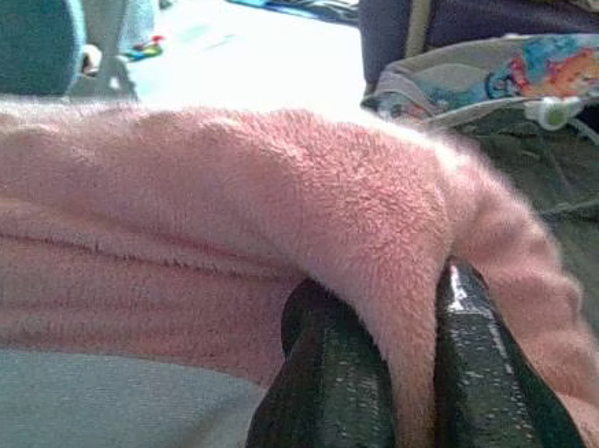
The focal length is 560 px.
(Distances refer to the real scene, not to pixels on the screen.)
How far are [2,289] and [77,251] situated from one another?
0.016m

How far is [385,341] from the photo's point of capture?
0.065 metres

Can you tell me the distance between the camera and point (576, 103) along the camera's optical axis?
1.142 m

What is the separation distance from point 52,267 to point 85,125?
31mm

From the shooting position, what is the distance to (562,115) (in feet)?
3.750

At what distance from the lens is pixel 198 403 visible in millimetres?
109

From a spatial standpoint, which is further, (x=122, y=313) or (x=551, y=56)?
(x=551, y=56)

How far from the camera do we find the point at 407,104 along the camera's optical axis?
131.6 cm

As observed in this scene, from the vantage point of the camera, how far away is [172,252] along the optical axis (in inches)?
4.08

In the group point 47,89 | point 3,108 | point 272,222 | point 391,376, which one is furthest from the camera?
point 47,89

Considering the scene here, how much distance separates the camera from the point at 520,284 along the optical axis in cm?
11.7

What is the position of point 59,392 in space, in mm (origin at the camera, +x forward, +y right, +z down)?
(114, -48, 34)

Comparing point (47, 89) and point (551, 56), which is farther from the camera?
point (551, 56)

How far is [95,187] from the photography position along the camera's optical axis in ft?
0.354

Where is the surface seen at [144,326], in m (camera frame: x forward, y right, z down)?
(0.108, -0.029, 0.020)

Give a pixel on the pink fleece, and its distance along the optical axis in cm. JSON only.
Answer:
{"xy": [251, 200], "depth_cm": 8.7}

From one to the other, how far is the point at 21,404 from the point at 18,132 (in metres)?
0.056

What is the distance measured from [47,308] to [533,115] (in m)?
1.212
